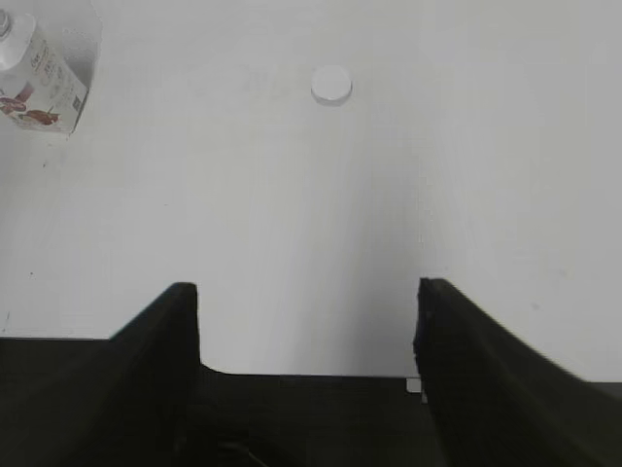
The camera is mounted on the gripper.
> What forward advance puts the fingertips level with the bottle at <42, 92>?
Roughly 31.5 centimetres ahead of the tips.
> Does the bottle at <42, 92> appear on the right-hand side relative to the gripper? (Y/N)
N
